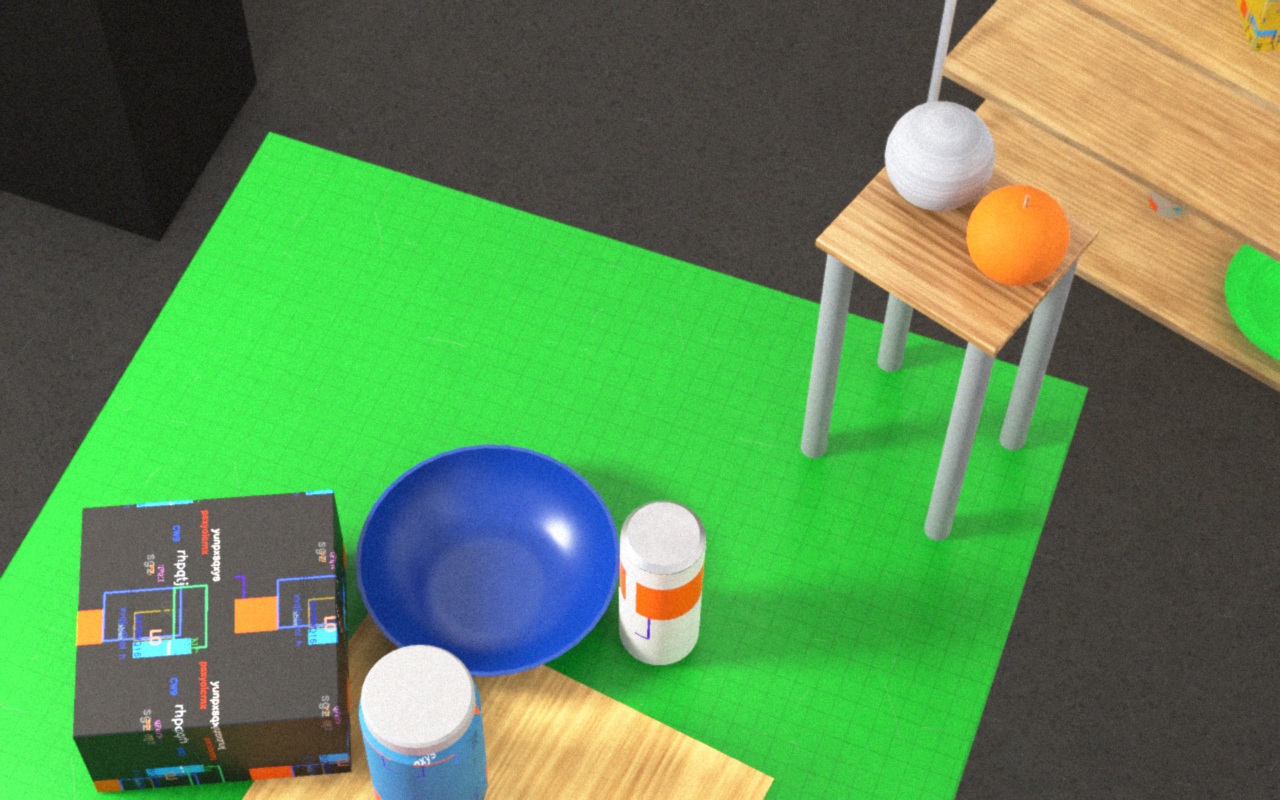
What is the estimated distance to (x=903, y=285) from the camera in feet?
4.610

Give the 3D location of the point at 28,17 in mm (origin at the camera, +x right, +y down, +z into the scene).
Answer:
(-671, -420, 2545)

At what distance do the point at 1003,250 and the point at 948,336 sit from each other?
4.666 feet

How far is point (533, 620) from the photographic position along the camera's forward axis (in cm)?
154.7

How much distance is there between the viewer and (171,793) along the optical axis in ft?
4.862

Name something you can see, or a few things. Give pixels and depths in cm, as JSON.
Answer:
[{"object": "ball", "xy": [940, 156], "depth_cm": 138.4}, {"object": "bowl", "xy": [489, 558], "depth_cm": 157.2}]

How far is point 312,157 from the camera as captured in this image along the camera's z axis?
5.787 feet

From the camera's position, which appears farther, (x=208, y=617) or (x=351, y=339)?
(x=351, y=339)

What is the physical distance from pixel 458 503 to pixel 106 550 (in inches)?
9.51

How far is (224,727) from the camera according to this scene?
141.7cm

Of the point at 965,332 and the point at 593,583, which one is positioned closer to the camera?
the point at 965,332

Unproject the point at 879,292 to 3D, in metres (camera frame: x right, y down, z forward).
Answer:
(0.291, -0.130, 2.814)

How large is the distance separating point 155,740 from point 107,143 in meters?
1.406

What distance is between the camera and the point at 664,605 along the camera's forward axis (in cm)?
146.0

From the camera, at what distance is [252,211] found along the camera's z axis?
1.735 metres

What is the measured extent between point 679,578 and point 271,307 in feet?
1.398

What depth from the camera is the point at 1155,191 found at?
2.634 metres

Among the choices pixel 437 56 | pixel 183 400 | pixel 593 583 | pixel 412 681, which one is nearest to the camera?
pixel 412 681
